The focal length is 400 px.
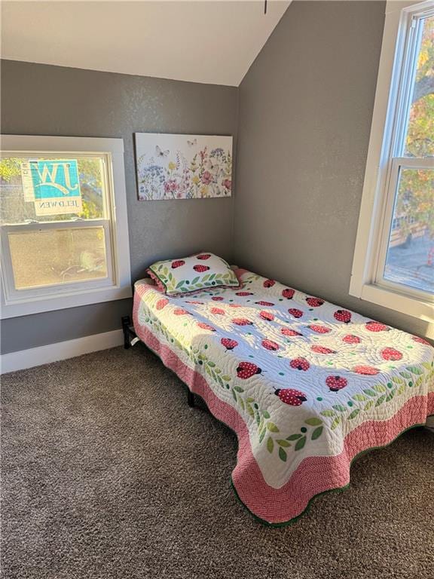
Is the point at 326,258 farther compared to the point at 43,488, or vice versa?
the point at 326,258

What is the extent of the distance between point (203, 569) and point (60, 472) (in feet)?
2.68

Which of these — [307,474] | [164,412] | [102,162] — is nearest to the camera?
[307,474]

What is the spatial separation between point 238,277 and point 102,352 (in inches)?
46.3

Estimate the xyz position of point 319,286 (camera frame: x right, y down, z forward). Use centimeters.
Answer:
(70, -2, 271)

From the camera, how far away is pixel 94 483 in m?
1.79

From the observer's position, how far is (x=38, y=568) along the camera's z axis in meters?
1.43

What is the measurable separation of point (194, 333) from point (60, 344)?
1153 mm

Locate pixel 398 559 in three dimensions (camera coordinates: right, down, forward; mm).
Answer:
(675, 1006, 1482)

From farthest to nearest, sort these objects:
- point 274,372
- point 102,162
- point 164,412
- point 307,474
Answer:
point 102,162
point 164,412
point 274,372
point 307,474

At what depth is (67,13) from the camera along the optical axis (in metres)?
2.09

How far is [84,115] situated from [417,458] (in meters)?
2.73

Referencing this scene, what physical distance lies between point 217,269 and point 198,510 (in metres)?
1.70

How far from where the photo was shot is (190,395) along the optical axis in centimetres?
230

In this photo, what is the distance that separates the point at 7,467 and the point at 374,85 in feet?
8.81

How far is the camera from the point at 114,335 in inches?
119

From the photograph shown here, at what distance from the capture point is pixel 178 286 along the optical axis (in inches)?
109

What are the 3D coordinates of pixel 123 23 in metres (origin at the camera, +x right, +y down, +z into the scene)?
(-0.53, -1.51, 2.26)

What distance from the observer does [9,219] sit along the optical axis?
97.2 inches

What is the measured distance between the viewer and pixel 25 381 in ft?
8.39

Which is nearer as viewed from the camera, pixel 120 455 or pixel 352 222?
pixel 120 455

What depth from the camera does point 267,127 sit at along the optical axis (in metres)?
2.90

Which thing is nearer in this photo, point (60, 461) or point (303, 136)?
point (60, 461)
